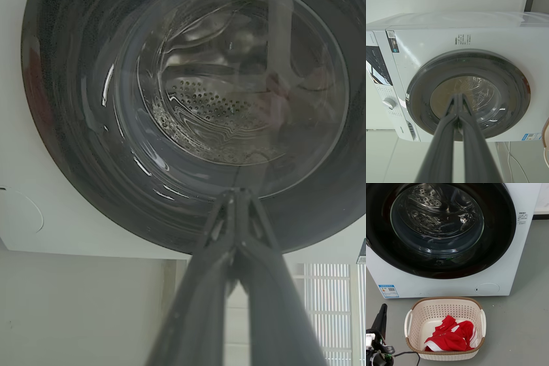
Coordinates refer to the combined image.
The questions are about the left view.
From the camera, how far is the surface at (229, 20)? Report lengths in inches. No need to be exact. 16 in
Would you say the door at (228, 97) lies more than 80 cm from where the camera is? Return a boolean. false
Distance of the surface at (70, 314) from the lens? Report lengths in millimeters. 977 mm
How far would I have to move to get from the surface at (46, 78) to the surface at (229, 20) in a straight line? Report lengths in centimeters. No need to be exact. 24 cm
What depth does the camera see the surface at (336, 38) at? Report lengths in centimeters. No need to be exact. 35 cm
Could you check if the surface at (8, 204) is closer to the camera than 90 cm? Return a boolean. true
